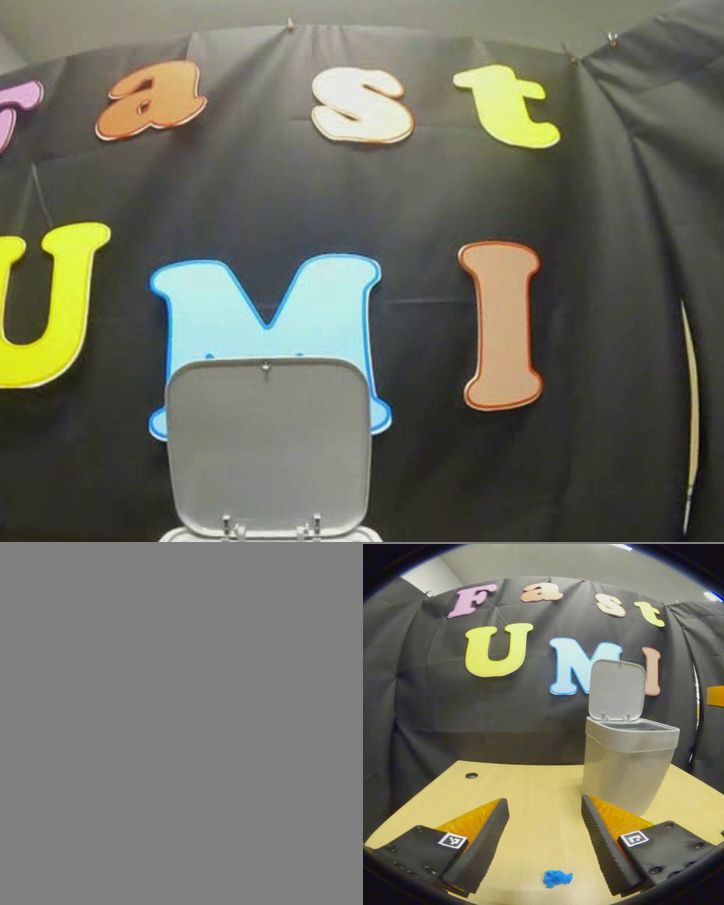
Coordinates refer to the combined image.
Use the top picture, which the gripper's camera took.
Which sits further from the lens, the point at x=197, y=469 or the point at x=385, y=354?
Answer:
The more distant is the point at x=385, y=354.
For the point at x=168, y=306 and the point at x=545, y=257, whose distance to the camera is larger?
Answer:
the point at x=545, y=257
What's the depth of the point at x=453, y=492 in this frame? No need to be exact.
Answer:
Approximately 642 millimetres.
Where along the depth axis is the point at x=669, y=403, counting from the camera? No need to be exact.
Answer:
Somewhere near 678 millimetres.
Depth estimate for the point at x=608, y=222, please. No need to be exact.
Answer:
778 millimetres or so.
Distance from the point at x=545, y=257 to the point at x=669, y=403? No need to be exact.
Answer:
Approximately 370 millimetres.
